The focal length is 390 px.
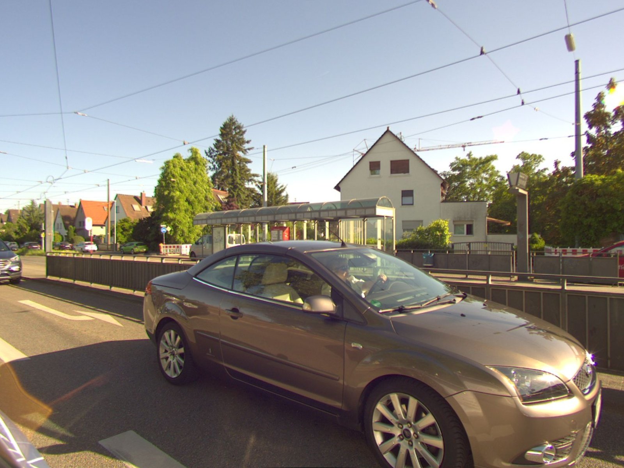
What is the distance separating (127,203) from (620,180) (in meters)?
72.7

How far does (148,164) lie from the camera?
37.1 metres

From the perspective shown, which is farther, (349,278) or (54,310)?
(54,310)

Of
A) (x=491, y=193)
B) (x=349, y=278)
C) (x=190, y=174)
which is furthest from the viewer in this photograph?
(x=491, y=193)

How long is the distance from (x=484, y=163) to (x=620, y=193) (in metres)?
36.9

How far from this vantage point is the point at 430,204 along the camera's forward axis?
3515 cm

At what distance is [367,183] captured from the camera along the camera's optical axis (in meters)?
36.8

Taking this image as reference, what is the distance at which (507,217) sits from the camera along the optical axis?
4065 cm

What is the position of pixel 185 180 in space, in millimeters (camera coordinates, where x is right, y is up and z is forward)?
(-15018, 6143, 46107)

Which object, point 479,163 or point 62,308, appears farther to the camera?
point 479,163

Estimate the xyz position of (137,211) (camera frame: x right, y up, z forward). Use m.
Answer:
(-32.40, 4.14, 72.55)

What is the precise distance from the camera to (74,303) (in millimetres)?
9410

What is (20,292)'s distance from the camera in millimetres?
11422

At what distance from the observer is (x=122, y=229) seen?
202 ft

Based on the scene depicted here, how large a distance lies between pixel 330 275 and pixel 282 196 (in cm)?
6193

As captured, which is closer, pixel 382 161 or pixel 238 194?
pixel 382 161

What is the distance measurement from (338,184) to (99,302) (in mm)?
29576

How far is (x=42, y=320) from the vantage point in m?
7.24

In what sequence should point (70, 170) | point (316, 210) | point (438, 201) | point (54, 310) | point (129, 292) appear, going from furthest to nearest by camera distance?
point (438, 201) > point (70, 170) > point (316, 210) > point (129, 292) > point (54, 310)

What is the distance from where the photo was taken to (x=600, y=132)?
2316 centimetres

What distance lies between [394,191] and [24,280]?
28.7 m

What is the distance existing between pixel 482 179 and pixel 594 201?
37386mm

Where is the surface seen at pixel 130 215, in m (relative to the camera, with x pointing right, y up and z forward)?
(-32.94, 3.25, 70.62)
